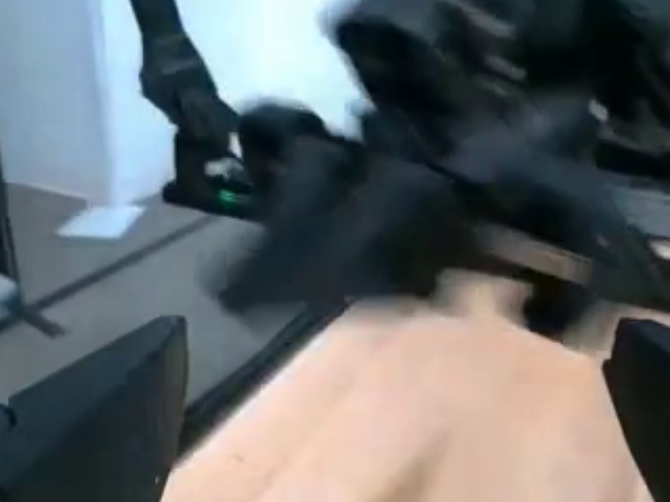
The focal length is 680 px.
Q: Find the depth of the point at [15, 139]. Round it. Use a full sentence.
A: In camera coordinates, the point at [15, 139] has a depth of 308 centimetres.
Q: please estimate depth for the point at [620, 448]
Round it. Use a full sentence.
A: Measured from the camera, the point at [620, 448] is 39 centimetres away.
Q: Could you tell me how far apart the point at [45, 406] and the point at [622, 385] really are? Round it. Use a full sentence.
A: From the point at [45, 406] to the point at [622, 385] it is 8 centimetres.
